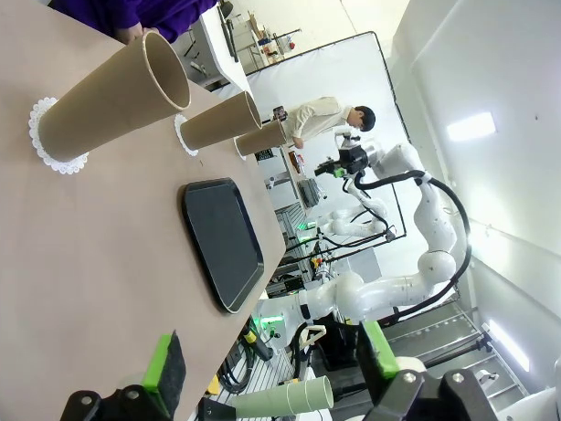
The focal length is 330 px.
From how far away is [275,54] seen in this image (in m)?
4.637

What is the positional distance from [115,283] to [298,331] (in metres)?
0.951

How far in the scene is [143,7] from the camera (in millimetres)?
637

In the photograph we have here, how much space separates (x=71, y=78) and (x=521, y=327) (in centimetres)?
366.1

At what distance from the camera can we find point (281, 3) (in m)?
4.558

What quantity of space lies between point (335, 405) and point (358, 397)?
9.89 inches

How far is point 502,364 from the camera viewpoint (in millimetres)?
2489

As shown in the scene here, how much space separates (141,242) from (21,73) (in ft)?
0.875

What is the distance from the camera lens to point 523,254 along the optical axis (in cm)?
239.6

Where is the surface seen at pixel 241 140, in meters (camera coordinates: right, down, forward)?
(-0.126, -0.229, 1.057)

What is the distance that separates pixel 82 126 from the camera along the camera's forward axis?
0.271 meters

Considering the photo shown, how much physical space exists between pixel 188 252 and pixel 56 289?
0.293 meters

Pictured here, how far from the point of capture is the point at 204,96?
0.904 meters

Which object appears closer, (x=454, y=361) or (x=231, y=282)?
(x=231, y=282)

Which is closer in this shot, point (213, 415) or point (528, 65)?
point (213, 415)

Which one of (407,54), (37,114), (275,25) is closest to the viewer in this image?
(37,114)

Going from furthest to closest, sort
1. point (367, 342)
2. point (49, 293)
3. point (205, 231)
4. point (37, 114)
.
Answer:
point (205, 231)
point (37, 114)
point (49, 293)
point (367, 342)

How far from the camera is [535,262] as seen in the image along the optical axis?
2193 millimetres

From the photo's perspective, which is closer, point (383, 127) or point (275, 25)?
point (383, 127)

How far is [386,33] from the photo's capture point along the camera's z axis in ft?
14.103

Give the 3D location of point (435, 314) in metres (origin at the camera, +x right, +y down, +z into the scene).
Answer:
(2.092, 1.388, 3.980)

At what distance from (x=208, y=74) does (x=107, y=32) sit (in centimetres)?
95.6

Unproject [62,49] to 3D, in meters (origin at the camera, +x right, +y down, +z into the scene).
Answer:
(-0.288, -0.217, 0.336)
